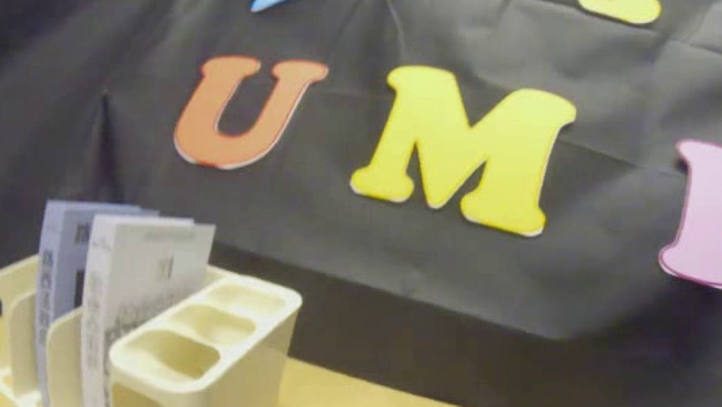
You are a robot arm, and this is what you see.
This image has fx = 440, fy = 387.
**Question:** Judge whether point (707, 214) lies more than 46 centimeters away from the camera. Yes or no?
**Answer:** Yes

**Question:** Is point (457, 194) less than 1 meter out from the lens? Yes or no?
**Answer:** Yes

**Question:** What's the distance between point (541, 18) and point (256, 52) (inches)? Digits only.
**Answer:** 23.8

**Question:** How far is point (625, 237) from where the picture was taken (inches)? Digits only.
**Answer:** 25.1

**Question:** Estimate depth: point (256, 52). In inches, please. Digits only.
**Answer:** 35.8

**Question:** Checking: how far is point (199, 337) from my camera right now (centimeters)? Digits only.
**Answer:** 36.8

